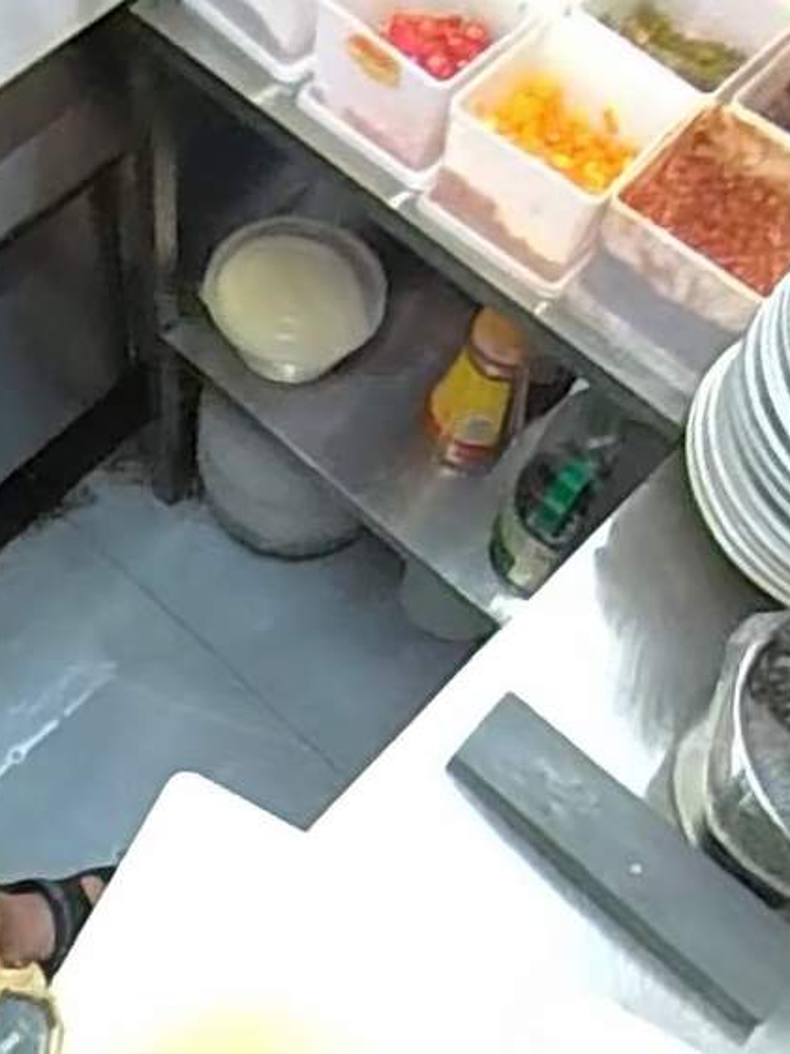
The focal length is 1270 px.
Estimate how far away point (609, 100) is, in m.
0.78
